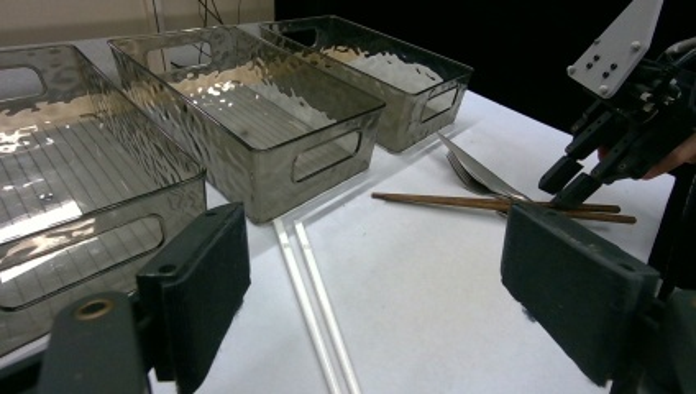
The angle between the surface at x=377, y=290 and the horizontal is 0 degrees.
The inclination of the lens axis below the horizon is 40 degrees.
